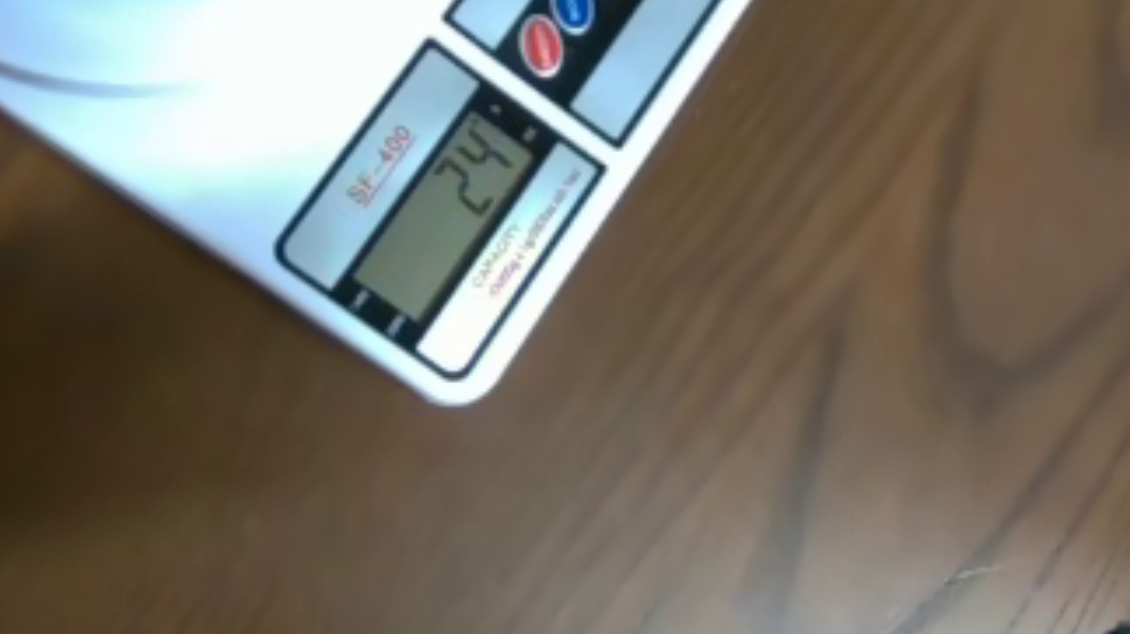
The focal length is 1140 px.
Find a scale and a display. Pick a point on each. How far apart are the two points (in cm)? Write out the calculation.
Scale: pixel (379, 110), depth ≈ 27.8 cm
Display: pixel (463, 190), depth ≈ 28.1 cm
Gap in the image plane ≈ 2.8 cm
Depth gap = 28.1 - 27.8 = 0.3 cm
Straight-line distance = sqrt(gap in the image plane^2 + depth gap^2) = sqrt(2.8^2 + 0.3^2) = 2.8 cm
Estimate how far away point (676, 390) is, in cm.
29.9
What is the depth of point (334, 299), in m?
0.270
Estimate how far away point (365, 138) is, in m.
0.276
